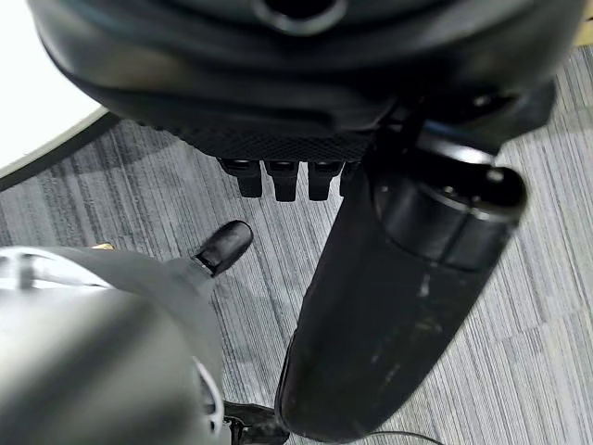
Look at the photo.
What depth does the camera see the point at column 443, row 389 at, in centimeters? ~68.4 centimeters
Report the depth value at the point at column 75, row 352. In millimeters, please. ~95 millimeters
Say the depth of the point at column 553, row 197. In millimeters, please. ~757 millimeters
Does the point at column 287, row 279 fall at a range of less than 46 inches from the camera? yes
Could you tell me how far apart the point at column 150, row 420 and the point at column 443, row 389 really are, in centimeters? ~76.1 centimeters
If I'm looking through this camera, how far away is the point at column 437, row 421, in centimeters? ~67.8 centimeters
